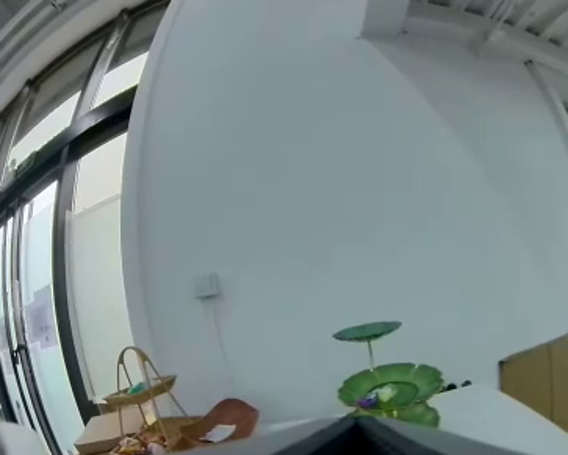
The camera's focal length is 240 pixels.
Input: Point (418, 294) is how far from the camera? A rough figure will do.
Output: 72 cm
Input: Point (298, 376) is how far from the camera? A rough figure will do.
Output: 72 cm
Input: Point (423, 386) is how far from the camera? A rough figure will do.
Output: 30 cm
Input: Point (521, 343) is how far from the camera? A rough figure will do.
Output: 56 cm
